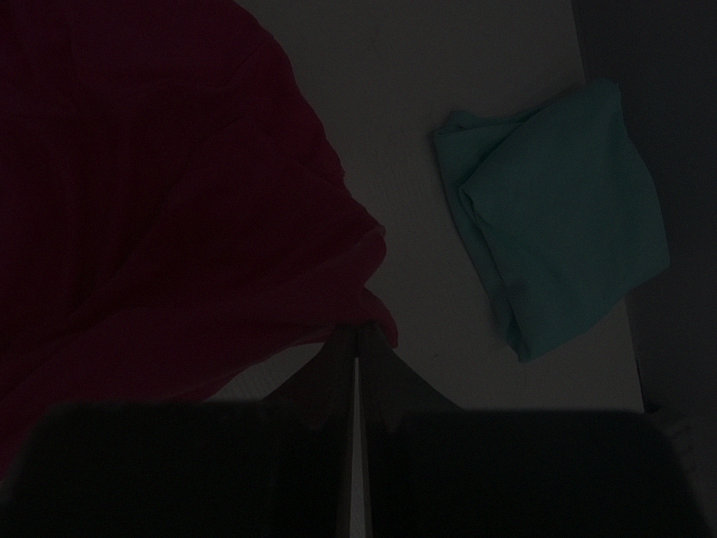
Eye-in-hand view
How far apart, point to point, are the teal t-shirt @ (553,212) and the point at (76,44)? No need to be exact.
14 inches
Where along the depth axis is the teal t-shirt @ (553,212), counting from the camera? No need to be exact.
14 inches
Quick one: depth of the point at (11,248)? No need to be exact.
10 inches
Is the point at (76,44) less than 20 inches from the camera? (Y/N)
Y
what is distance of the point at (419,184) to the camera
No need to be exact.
14 inches
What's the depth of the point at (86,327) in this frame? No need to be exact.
11 inches
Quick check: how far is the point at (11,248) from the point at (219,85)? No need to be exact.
6 inches
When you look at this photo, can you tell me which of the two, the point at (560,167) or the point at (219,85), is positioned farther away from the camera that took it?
the point at (560,167)
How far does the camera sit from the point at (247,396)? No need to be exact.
13 inches
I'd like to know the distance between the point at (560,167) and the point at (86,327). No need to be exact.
15 inches
